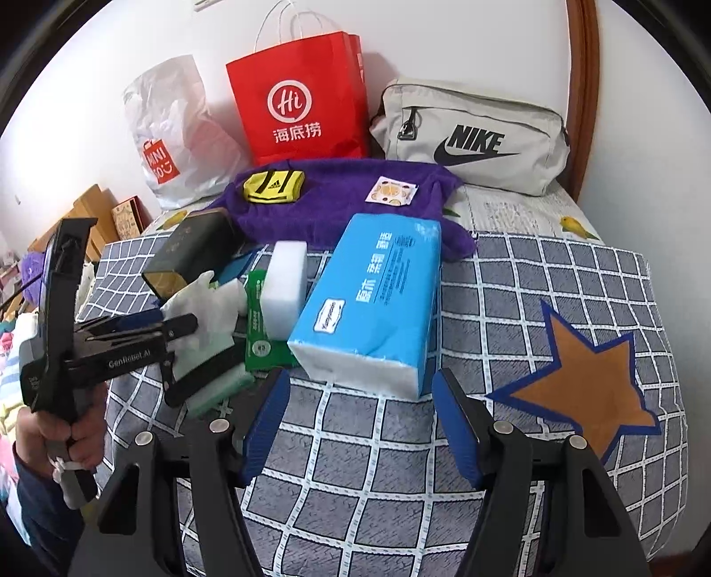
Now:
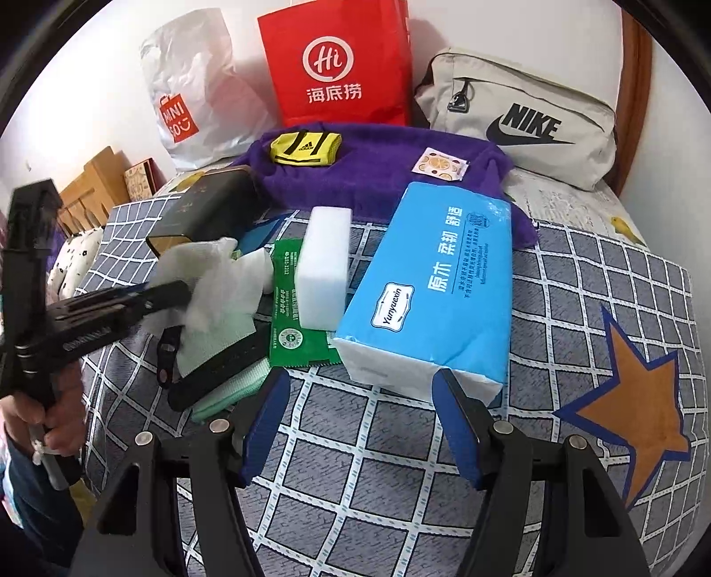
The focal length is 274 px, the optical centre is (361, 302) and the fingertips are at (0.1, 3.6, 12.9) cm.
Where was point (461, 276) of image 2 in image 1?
[383, 288]
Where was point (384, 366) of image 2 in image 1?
[330, 363]
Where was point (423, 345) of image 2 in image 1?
[350, 342]
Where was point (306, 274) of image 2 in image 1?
[267, 297]
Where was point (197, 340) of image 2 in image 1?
[188, 355]
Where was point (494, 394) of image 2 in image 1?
[415, 379]
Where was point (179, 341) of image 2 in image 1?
[174, 356]
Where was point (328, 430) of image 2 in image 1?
[292, 418]
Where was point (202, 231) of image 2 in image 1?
[190, 267]
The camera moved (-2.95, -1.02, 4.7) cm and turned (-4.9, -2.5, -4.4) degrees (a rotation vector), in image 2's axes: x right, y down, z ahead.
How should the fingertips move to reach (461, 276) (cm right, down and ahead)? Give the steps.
Same point in image 1: (383, 288)
Lens distortion: too large to triangulate
Estimated depth ≈ 14.2 cm
Right of the camera ≈ 5.4 cm
Down from the camera ≈ -1.4 cm
Offset = (right, down, depth) - fingertips = (5.4, -1.4, 14.2) - (0.1, 3.6, 12.9) = (5.3, -5.0, 1.3) cm
Would the fingertips close on that exact spot? no
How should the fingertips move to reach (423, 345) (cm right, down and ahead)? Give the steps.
Same point in image 1: (350, 342)
Lens distortion: small
With the camera's turn undone = (350, 342) rotated by (4.9, 2.5, 4.4) degrees = (360, 318)
Shift in x = 360 - 423 = -63 px
Pixels from centre = 360 - 361 = -1 px
Depth = (focal length · move right - pixels from centre · move ahead) / shift = (274 · (-2.95) - (-1) · 4.7) / (-63) = (-808.3 - (-4.7)) / (-63) = -803.6 / (-63) = 12.8 cm
Right of the camera = (x - centre x) · depth / focal length = (423 - 361) · 12.8 / 274 = 2.9 cm
Down from the camera = (y - centre y) · depth / focal length = (345 - 302) · 12.8 / 274 = 2.0 cm
Offset = (right, down, depth) - fingertips = (2.9, 2.0, 12.8) - (0.1, 3.6, 12.9) = (2.8, -1.6, -0.1) cm
Would the fingertips close on that exact spot? maybe
